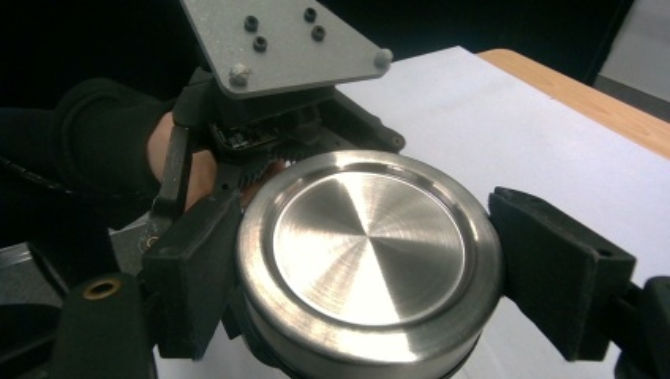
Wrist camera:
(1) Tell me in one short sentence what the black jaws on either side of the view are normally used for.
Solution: They are used for gripping and holding objects.
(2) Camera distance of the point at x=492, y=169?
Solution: 34.9 cm.
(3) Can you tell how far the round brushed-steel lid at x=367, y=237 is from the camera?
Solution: 8.6 cm.
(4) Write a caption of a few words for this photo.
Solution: Gripper holding a round metal object
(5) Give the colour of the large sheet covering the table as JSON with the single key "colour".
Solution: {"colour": "white"}
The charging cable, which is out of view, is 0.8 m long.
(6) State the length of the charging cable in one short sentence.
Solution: The charging cable is 0.8 m long.
